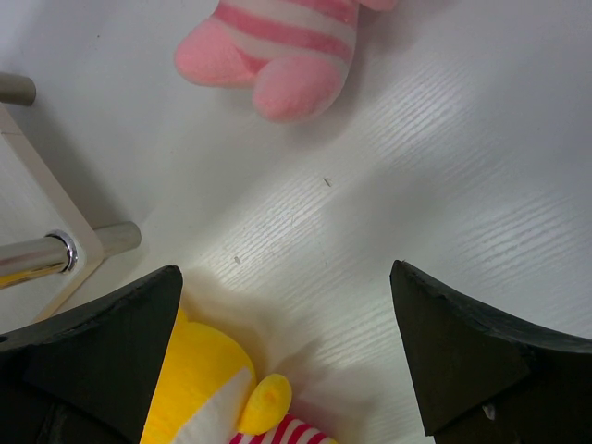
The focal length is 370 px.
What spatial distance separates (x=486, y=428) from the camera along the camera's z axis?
77 mm

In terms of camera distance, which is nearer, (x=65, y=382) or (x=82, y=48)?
(x=65, y=382)

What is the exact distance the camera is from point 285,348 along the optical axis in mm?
279

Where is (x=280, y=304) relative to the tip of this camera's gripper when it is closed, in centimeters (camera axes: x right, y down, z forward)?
(-0.8, 4.1, 12.6)

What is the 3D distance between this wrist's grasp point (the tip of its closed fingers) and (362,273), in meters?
0.115

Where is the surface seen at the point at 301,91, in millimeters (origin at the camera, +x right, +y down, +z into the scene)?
(2, -62, 169)

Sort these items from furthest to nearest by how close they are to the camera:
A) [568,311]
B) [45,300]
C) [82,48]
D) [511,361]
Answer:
[82,48], [45,300], [568,311], [511,361]

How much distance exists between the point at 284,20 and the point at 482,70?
0.394 ft

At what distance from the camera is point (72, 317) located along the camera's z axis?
3.58 inches

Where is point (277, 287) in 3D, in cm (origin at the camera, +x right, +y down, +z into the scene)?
(-1.5, 4.7, 27.4)

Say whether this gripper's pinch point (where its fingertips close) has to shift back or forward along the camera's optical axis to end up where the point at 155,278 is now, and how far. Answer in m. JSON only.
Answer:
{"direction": "back", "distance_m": 0.024}

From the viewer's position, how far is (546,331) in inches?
3.13

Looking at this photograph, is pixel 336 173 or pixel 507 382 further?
pixel 336 173

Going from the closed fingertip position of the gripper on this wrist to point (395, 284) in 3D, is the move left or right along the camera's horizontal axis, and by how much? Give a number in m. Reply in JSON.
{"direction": "right", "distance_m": 0.044}

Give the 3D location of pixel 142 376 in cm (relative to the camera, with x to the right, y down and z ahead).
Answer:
(-4.8, 4.7, 11.3)

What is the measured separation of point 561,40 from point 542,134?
5.1 centimetres

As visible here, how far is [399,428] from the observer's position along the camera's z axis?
26.1cm

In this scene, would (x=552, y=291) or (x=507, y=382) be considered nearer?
(x=507, y=382)

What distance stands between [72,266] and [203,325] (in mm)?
99

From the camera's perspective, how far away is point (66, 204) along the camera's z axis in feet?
0.818

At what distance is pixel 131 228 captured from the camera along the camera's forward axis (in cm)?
29.8

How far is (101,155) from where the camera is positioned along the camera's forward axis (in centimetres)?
30.4

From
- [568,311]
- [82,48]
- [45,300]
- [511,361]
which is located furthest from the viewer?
[82,48]

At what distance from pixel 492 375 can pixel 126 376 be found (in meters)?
0.093

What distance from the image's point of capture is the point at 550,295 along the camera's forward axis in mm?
218

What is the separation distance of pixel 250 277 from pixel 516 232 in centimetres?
18.3

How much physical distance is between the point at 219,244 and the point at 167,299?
15.1 cm
